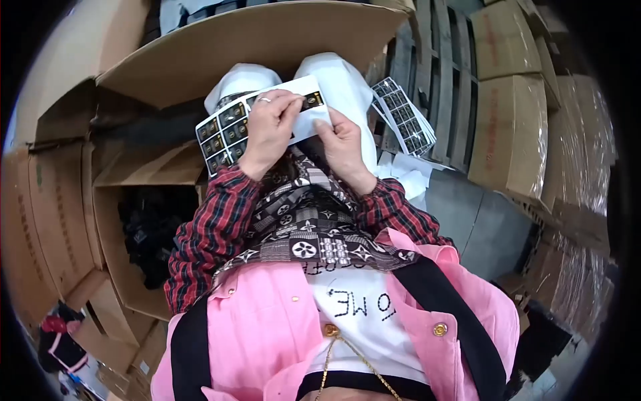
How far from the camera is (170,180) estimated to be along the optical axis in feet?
1.67

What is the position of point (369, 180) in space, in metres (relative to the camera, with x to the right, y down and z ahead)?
(0.083, -0.044, 0.280)

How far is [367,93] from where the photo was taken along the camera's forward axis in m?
0.34

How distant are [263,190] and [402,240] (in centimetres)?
23.5

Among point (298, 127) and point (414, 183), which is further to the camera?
point (414, 183)

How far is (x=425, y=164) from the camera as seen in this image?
31.12 inches

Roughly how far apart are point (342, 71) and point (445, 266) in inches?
12.74

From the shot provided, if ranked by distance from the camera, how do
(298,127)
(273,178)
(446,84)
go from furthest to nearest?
1. (446,84)
2. (273,178)
3. (298,127)

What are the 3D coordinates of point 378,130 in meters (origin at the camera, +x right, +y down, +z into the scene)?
(0.240, -0.282, 0.653)

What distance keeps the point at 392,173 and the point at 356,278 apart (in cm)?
70.0

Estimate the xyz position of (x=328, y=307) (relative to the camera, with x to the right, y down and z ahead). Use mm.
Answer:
(15, 80, 159)

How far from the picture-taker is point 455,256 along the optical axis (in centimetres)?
18.5

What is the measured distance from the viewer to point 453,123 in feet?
2.17

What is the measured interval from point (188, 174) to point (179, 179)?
31 millimetres

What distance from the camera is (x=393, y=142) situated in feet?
2.19

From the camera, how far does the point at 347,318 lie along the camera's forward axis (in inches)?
6.02

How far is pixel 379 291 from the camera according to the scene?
0.17 m

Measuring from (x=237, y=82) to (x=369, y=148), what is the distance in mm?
264

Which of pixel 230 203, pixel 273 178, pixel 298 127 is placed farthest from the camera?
pixel 273 178

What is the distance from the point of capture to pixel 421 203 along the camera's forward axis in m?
0.84

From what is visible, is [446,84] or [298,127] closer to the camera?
[298,127]

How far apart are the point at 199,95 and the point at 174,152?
0.867 ft

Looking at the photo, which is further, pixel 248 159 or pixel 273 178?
pixel 273 178
